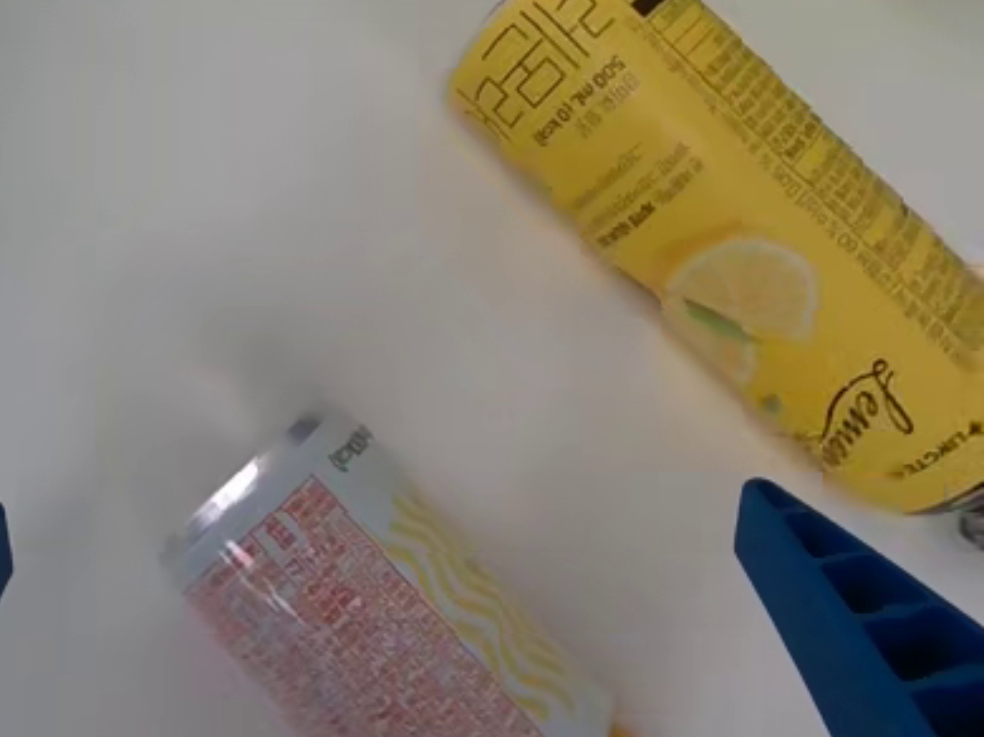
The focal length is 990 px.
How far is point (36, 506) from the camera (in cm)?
22.6
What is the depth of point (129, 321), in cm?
24.5
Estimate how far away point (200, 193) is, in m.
0.261
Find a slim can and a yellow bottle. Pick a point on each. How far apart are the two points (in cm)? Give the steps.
Slim can: pixel (460, 715), depth ≈ 18.4 cm
Yellow bottle: pixel (748, 218), depth ≈ 23.3 cm
Gap across the image ≈ 11.8 cm
Depth gap = 23.3 - 18.4 = 4.9 cm
Straight-line distance = √(gap across the image² + depth gap²) = √(11.8² + 4.9²) = 12.8 cm
